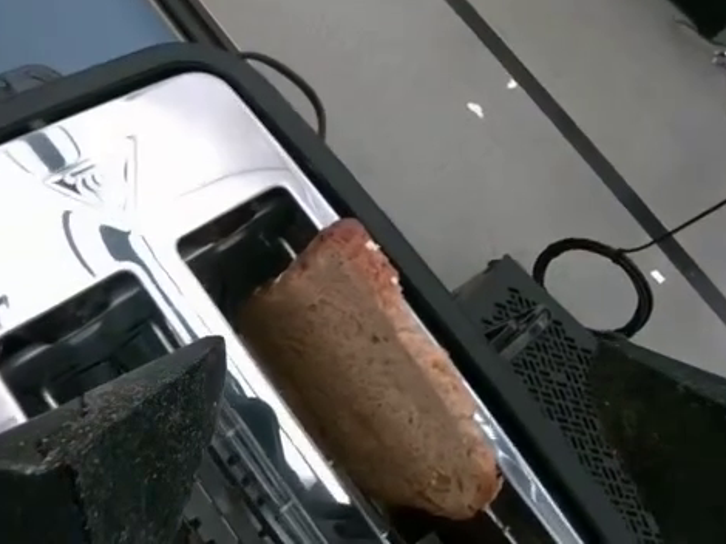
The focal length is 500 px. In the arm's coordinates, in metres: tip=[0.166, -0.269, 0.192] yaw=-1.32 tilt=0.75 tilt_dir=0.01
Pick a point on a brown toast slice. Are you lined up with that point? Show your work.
Brown toast slice: at (377, 373)
Going straight down, the gripper lands at: (386, 362)
Gap right in the picture ~ -0.001 m
Gap up in the picture ~ -0.002 m
Picture right, in the arm's axes = (cos(yaw), sin(yaw)) = (cos(-1.32), sin(-1.32)) = (0.248, -0.969)
Picture up, in the arm's axes = (-sin(yaw), cos(yaw)) = (0.969, 0.248)
Move = gap right * picture right + gap up * picture up = -0.001 * (0.248, -0.969) + (-0.002) * (0.969, 0.248) = (-0.002, 0.000) m
New position = tip + move = (0.166, -0.269) + (-0.002, 0.000) = (0.164, -0.269) m
Length of the move = sqrt((-0.002)**2 + 0.000**2) = 0.002 m
Lined up (within 0.02 m)? 0.002 < 0.02, so yes
